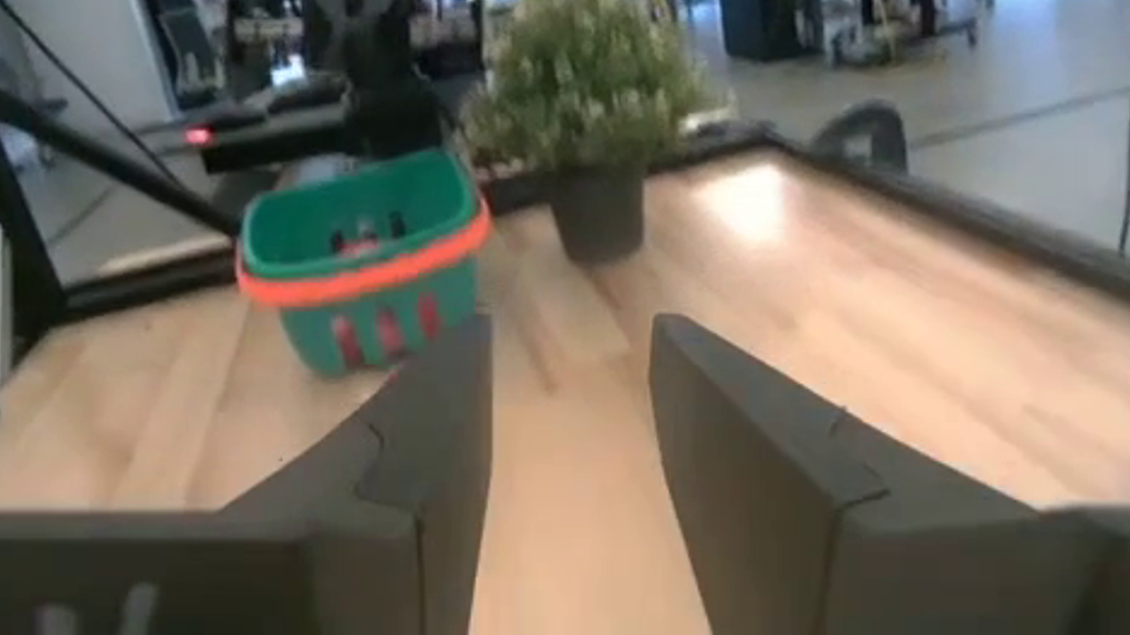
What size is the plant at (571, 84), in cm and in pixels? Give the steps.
Real span ≈ 14.4 cm
Edges: (502, 35), (664, 152)
Span in pixels = √((664 − 502)² + (152 − 35)²) = 200 px
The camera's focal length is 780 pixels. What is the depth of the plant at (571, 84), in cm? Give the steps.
Distance from the camera = focal length × real span / span in pixels = 780 × 14.4 / 200 = 56.2 cm
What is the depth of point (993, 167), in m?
2.862
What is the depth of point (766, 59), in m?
5.147
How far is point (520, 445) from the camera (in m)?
0.419
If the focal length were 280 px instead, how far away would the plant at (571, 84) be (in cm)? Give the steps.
Distance from the camera = focal length × real span / span in pixels = 280 × 14.4 / 200 = 20.2 cm
